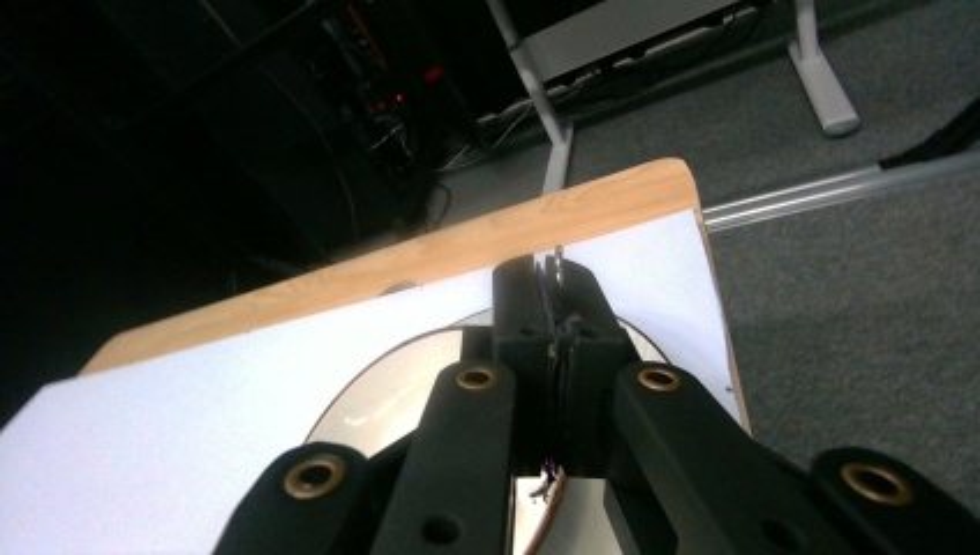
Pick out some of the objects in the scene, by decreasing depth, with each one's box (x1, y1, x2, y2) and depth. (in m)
- white metal desk frame: [488, 0, 860, 194]; 1.490 m
- white paper sheet: [0, 213, 740, 553]; 0.402 m
- white plate: [307, 310, 666, 553]; 0.212 m

